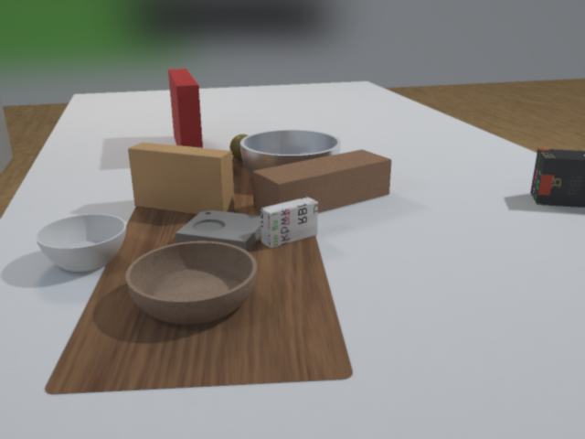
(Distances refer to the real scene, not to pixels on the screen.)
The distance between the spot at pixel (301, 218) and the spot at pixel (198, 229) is 11 cm.
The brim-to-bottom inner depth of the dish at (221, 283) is 2 cm.
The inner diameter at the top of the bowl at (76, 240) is 8 cm.
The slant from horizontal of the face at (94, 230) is 63°.
